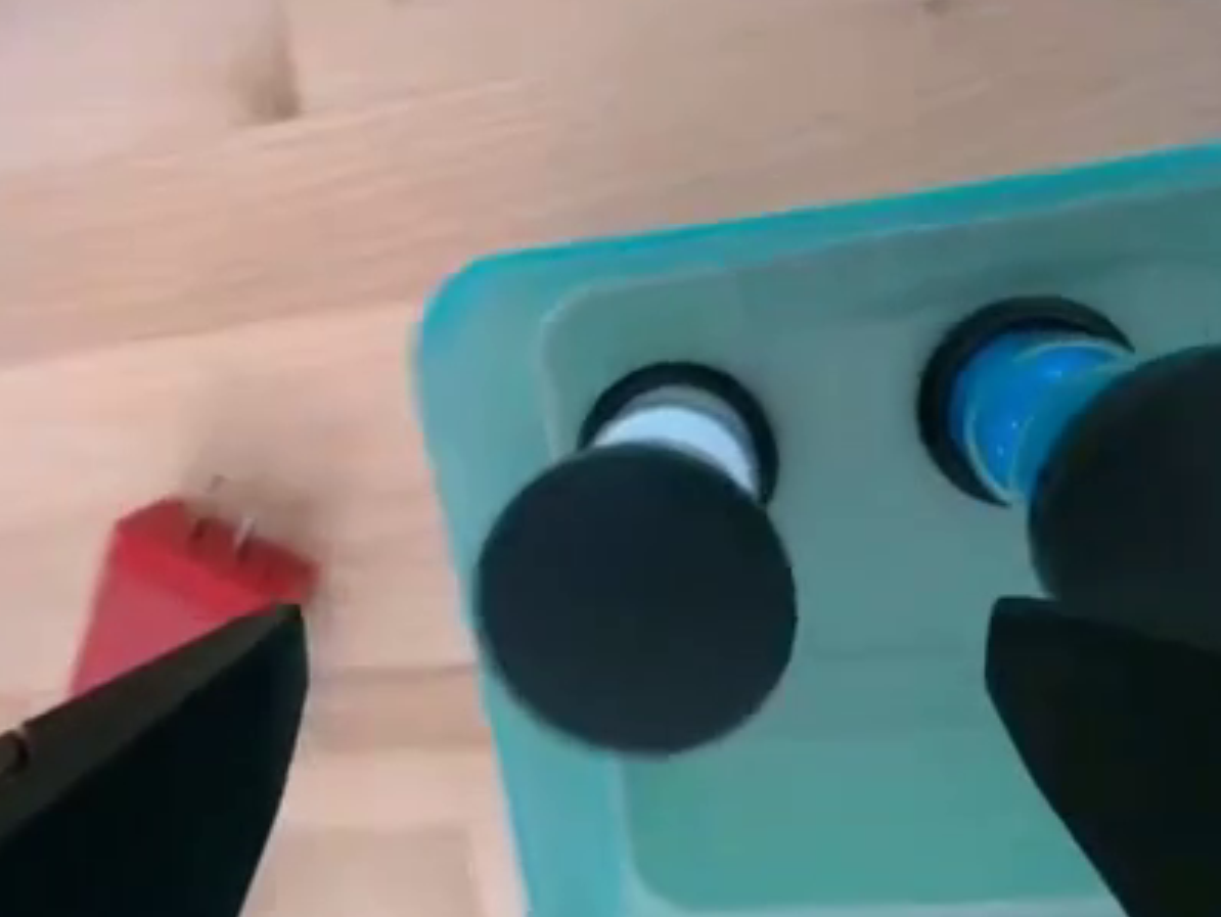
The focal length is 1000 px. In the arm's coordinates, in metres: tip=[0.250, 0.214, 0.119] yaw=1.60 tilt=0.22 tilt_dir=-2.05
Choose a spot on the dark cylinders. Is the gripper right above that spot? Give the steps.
Dark cylinders: pixel (633, 593)
Spot straight below the gripper: (685, 557)
Error right in the picture ≈ -0.007 m
Error up in the picture ≈ -0.006 m
Picture right, in the arm's axes = (cos(yaw), sin(yaw)) = (cos(1.60), sin(1.60)) = (-0.029, 1.000)
Picture up, in the arm's axes = (-sin(yaw), cos(yaw)) = (-1.000, -0.029)
Move = error right · picture right + error up · picture up = -0.007 · (-0.029, 1.000) + (-0.006) · (-1.000, -0.029) = (0.006, -0.007) m
Target = tip + move = (0.250, 0.214) + (0.006, -0.007) = (0.256, 0.207) m
Length of the move = √(0.006² + (-0.007)²) = 0.009 m
Lined up (within 0.02 m)? 0.009 < 0.02, so yes
